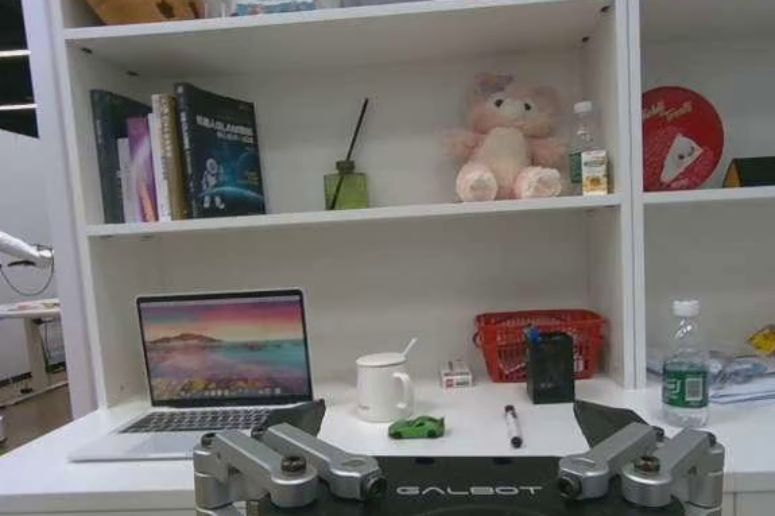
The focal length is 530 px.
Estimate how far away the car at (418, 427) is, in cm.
78.1
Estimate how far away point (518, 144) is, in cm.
102.8
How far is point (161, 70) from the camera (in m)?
1.101
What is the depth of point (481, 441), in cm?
74.0
